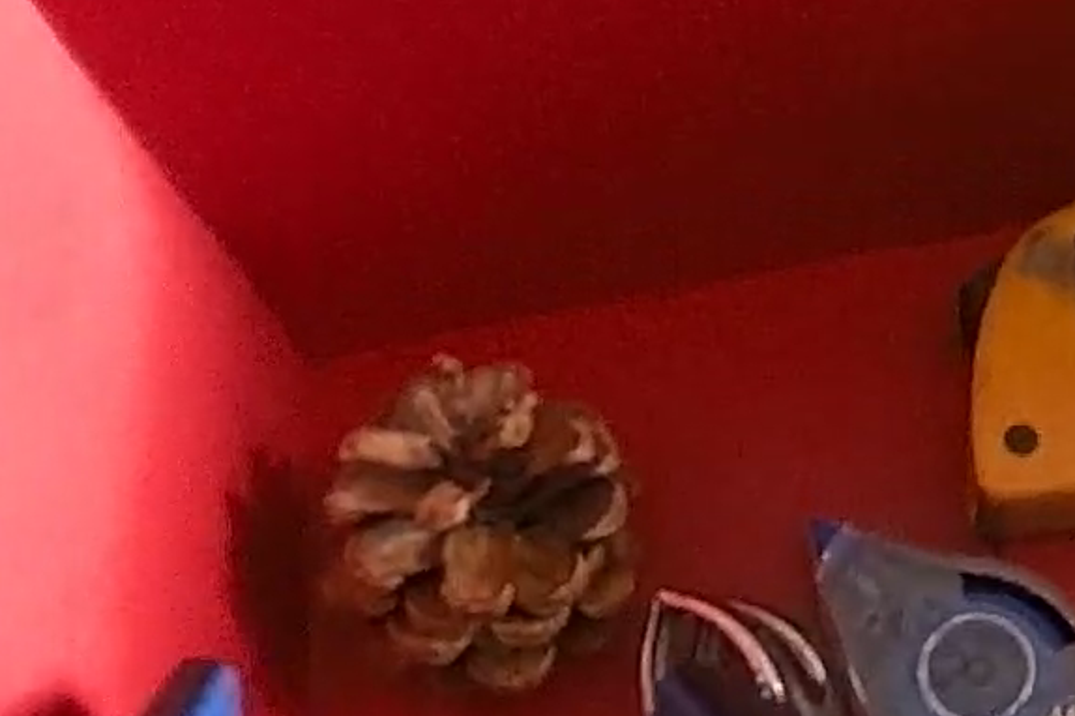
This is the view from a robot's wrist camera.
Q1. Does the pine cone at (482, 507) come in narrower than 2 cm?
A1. nope

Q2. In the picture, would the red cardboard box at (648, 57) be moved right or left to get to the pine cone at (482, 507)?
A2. left

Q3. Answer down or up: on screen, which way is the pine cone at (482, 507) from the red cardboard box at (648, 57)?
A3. down

